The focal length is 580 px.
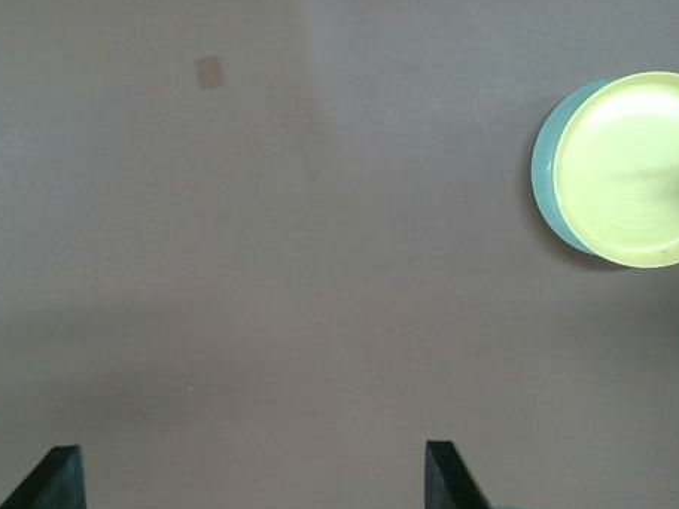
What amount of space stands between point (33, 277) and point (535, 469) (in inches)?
22.09

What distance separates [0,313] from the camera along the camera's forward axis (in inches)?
21.94

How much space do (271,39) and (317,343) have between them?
1.006ft

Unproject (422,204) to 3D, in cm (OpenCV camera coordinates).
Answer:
(8.2, -5.1, 58.9)

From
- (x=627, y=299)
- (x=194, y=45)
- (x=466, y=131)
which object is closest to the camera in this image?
(x=194, y=45)

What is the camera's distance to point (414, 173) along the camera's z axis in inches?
23.00

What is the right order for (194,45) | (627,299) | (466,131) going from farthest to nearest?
1. (627,299)
2. (466,131)
3. (194,45)

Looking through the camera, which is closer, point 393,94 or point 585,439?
point 393,94

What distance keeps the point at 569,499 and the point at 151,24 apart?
0.66 m

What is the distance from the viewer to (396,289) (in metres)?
0.60

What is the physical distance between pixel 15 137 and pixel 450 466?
0.55 metres

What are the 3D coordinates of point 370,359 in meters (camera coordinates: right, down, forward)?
(0.030, 0.108, 0.604)

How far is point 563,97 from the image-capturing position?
0.59 m

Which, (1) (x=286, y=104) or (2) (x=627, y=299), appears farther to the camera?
(2) (x=627, y=299)

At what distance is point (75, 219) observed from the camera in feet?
1.81

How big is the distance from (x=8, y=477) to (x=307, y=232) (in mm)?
403

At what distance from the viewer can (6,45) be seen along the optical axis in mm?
525

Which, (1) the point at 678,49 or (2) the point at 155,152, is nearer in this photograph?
(2) the point at 155,152

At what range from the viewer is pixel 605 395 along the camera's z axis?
63.7 cm

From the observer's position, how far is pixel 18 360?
1.855 feet

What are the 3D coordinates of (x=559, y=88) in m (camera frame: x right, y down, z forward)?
(0.219, -0.167, 0.590)

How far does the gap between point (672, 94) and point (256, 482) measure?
0.57m

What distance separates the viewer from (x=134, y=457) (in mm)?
591
